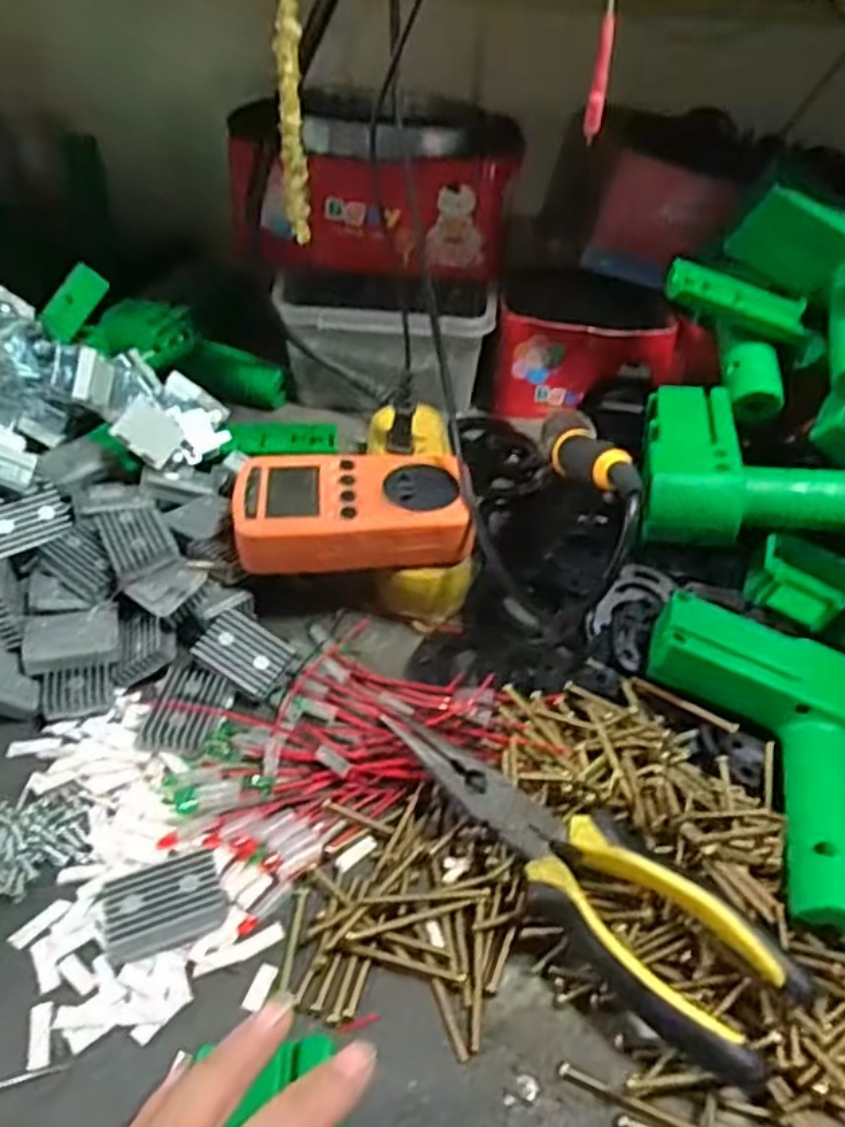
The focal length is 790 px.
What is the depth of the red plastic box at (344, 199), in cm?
62.5
